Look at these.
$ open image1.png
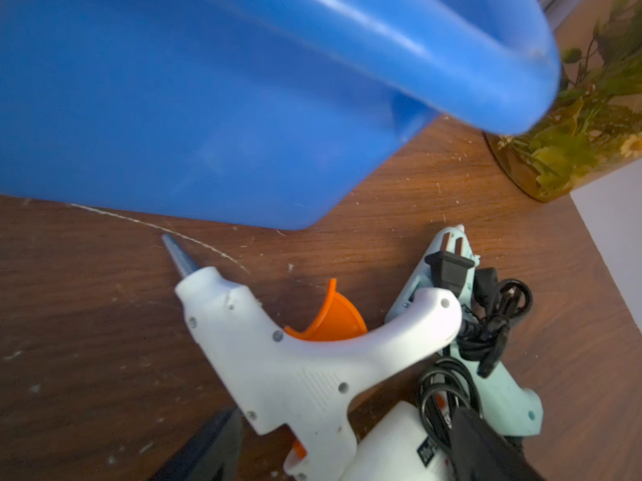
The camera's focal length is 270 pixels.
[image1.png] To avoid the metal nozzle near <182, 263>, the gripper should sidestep right.
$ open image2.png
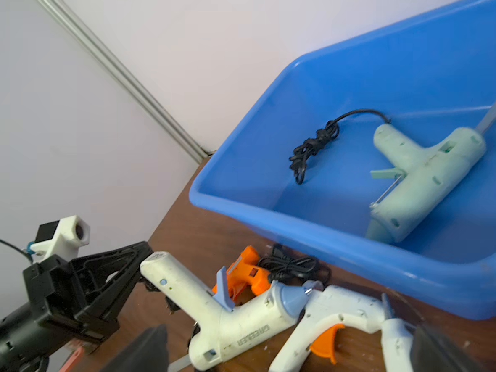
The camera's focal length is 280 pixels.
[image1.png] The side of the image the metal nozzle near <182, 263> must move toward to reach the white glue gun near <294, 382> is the right.
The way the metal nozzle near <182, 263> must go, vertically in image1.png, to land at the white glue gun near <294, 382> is down.
